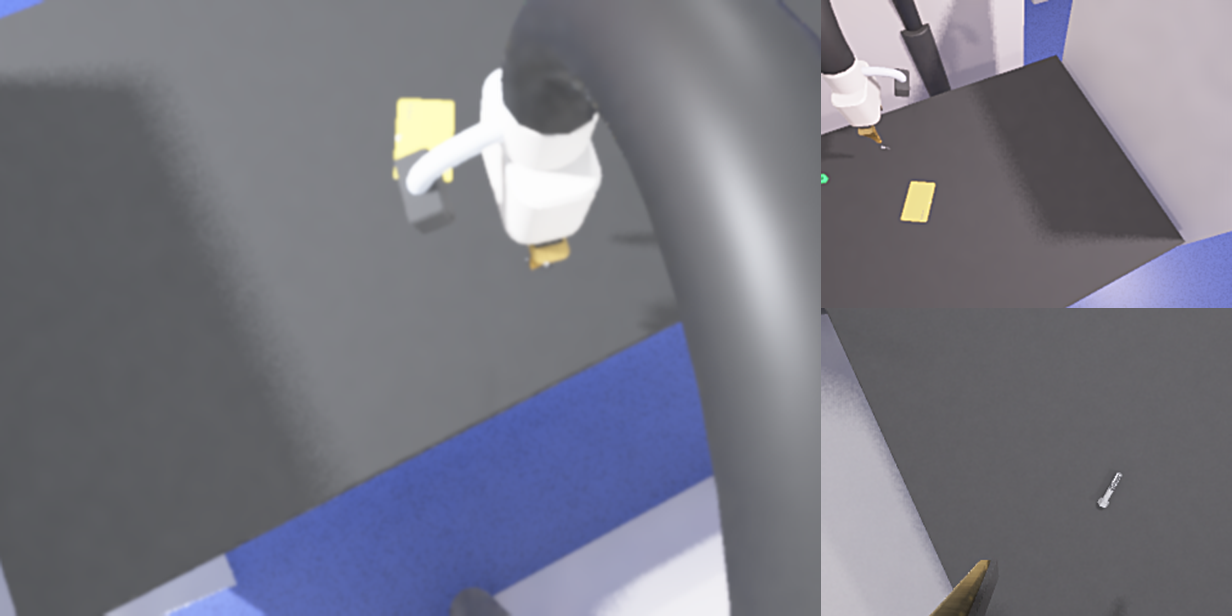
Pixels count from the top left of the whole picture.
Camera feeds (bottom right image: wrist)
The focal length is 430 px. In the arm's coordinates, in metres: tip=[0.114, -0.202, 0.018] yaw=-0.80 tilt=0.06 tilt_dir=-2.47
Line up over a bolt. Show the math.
Bolt: at (1109, 491)
Spot straight below the gripper: (1124, 429)
Gap right in the image: about -0.007 m
Gap up in the image: about -0.031 m
Image right, in the arm's axes = (cos(yaw), sin(yaw)) = (cos(-0.80), sin(-0.80)) = (0.697, -0.717)
Image up, in the arm's axes = (-sin(yaw), cos(yaw)) = (0.717, 0.697)
Move = gap right * image right + gap up * image up = -0.007 * (0.697, -0.717) + (-0.031) * (0.717, 0.697) = (-0.027, -0.017) m
Target = tip + move = (0.114, -0.202) + (-0.027, -0.017) = (0.087, -0.219) m
Distance to move = sqrt((-0.027)^2 + (-0.017)^2) = 0.032 m
Lined up before moving (within 0.02 m)? 0.032 >= 0.02, so no
